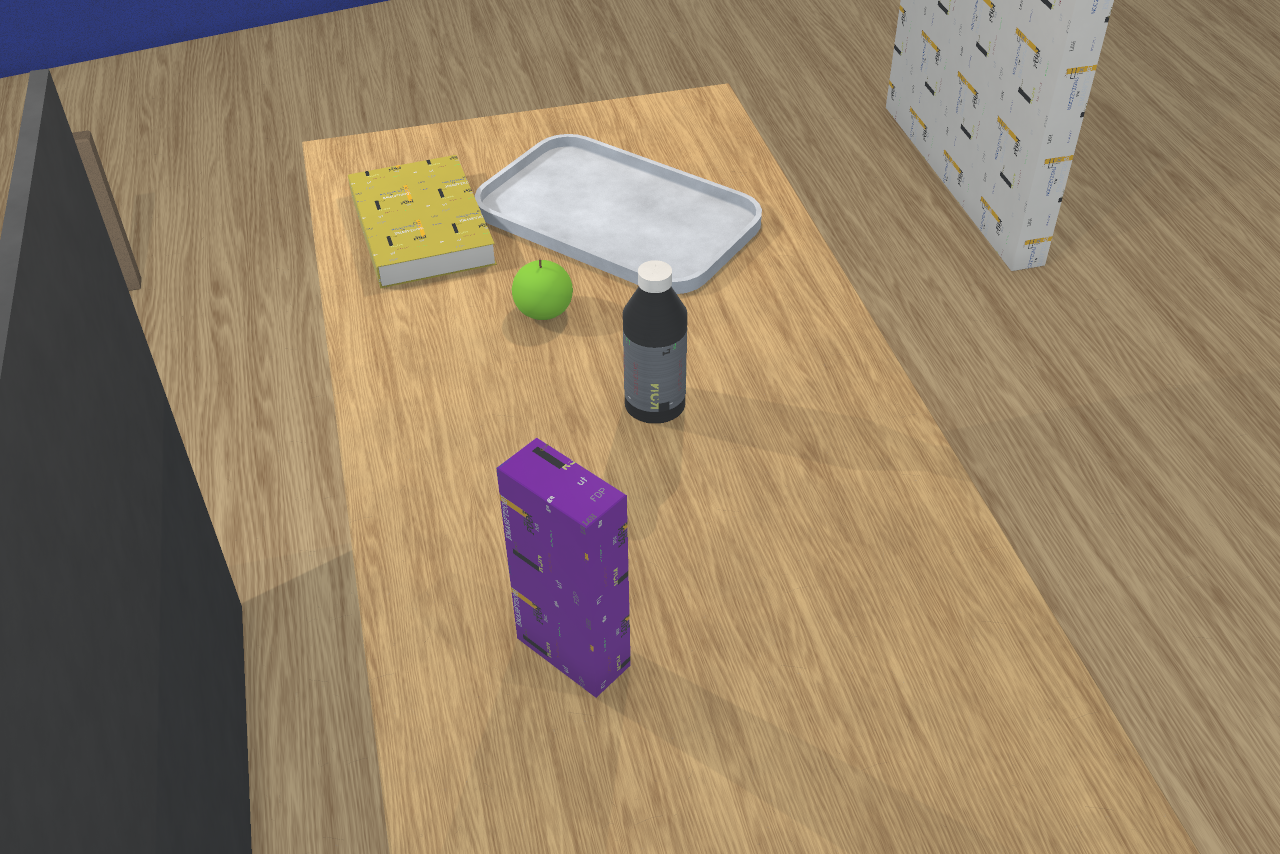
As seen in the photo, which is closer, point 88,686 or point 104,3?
point 88,686

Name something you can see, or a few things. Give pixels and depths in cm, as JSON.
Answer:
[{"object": "tray", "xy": [619, 210], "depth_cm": 145.1}, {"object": "bottle", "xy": [655, 347], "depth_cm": 113.9}]

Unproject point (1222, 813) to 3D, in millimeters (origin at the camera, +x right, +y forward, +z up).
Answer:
(832, 1833, -552)

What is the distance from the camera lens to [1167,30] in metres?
3.531

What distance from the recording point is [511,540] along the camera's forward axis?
936 mm

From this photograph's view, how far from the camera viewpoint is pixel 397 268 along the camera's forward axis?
134.9 cm

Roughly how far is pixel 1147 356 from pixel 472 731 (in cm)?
198.3

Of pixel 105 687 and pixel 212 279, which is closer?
pixel 105 687

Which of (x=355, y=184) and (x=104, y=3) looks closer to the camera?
(x=355, y=184)

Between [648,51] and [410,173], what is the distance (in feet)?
7.063

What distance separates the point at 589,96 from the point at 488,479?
2327mm

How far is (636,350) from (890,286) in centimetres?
167.5

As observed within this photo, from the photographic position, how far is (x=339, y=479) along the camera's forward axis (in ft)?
7.627

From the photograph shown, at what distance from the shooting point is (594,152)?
153.9 centimetres

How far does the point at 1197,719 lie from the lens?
194.6 cm

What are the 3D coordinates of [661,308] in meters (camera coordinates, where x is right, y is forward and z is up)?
(0.019, 1.123, 0.104)

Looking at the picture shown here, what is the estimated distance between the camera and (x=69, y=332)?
132.0 centimetres

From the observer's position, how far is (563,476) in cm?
88.3
